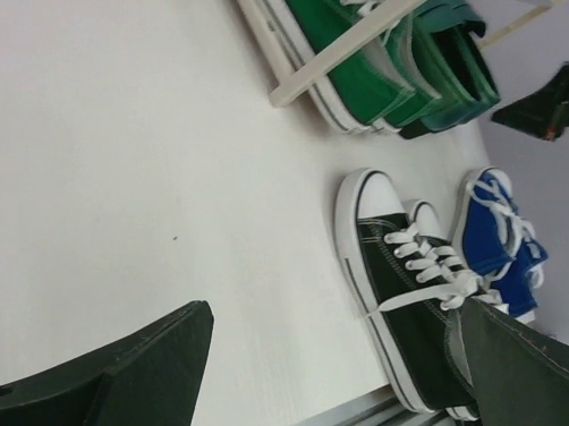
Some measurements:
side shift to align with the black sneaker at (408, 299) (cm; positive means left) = -6.9
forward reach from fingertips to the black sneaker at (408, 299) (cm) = 15.5
